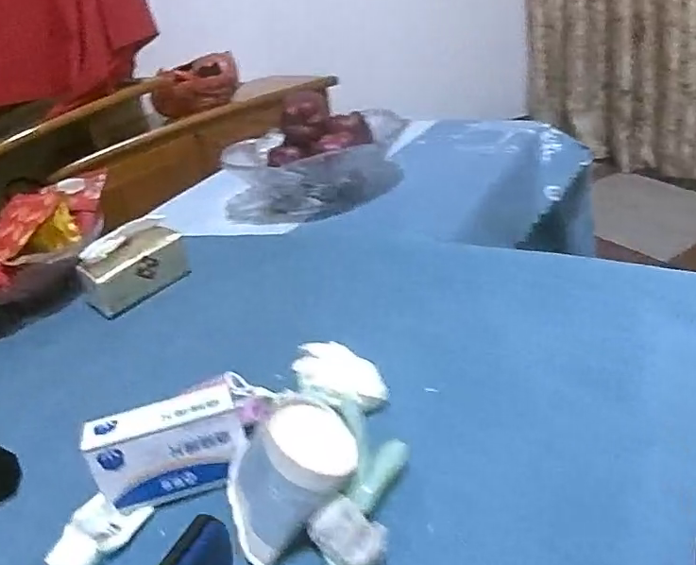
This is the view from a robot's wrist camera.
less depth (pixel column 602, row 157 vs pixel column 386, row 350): pixel column 386, row 350
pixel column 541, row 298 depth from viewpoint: 0.461 m
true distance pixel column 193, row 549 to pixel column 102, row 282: 0.565 m
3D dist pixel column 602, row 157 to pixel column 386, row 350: 2.226 m
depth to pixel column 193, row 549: 0.098 m
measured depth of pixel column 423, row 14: 2.156 m
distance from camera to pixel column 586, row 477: 0.298 m
